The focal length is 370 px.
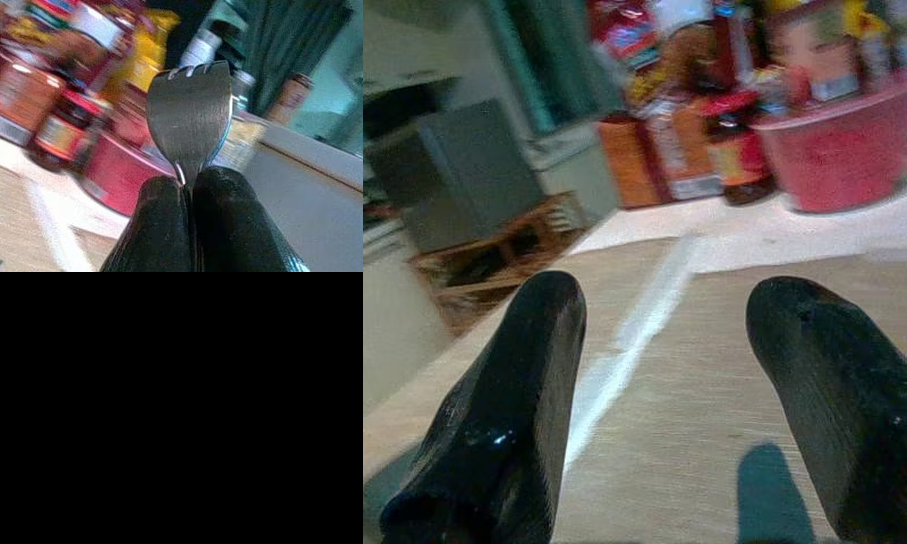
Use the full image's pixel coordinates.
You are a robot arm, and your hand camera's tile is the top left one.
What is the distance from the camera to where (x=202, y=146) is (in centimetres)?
11.6

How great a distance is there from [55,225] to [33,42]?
0.835 ft

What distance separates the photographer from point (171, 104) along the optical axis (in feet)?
0.41

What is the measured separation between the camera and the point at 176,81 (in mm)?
132

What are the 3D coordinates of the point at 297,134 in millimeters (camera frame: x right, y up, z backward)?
(194, 2, -630)

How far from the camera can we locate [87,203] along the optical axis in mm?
437

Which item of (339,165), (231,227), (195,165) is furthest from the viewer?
(339,165)

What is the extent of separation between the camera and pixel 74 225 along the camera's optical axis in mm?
351

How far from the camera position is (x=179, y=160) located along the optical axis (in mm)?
114

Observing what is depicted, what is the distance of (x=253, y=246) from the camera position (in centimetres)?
6.4

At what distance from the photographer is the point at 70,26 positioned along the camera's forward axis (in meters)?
0.47

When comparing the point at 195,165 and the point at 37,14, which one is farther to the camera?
the point at 37,14

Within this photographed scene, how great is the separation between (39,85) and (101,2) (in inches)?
5.44

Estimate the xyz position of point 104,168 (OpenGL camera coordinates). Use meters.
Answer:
(-0.099, -0.042, -0.463)

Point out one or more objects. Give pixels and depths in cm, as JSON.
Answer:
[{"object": "silver fork", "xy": [187, 112], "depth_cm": 12.4}]

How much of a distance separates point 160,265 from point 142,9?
0.53 metres

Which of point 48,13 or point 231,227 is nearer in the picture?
point 231,227
